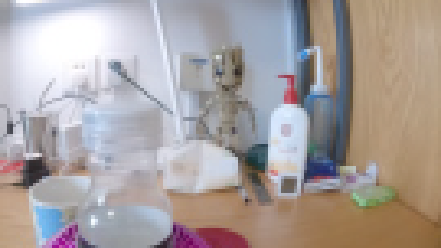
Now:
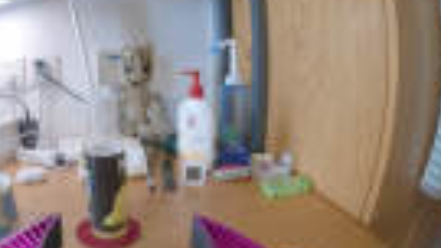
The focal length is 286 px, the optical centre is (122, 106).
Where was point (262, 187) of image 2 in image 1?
[355, 197]
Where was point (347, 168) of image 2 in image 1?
[429, 172]
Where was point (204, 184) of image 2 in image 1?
[298, 195]
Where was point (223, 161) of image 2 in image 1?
[312, 173]
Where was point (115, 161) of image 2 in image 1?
moved
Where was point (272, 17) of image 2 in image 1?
[356, 24]
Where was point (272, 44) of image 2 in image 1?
[357, 51]
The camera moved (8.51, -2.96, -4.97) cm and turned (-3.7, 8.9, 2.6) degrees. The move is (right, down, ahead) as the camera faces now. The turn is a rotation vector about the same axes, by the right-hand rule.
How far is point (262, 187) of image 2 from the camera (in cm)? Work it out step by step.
In image 1: (355, 197)
Lens distortion: too large to triangulate
Depth ≈ 43.4 cm
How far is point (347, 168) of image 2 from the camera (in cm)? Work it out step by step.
In image 1: (429, 172)
Lens distortion: too large to triangulate
Depth ≈ 32.4 cm
